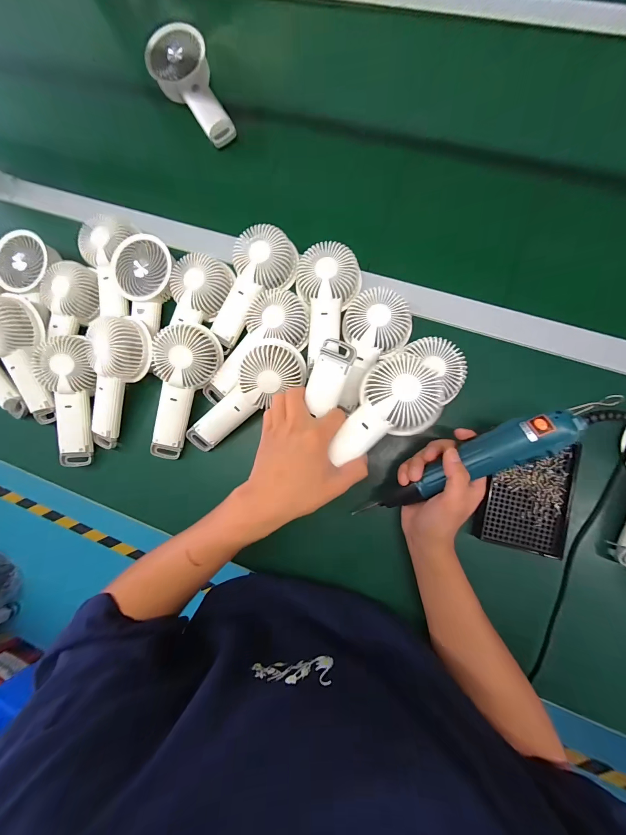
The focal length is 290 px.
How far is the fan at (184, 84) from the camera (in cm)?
44.5
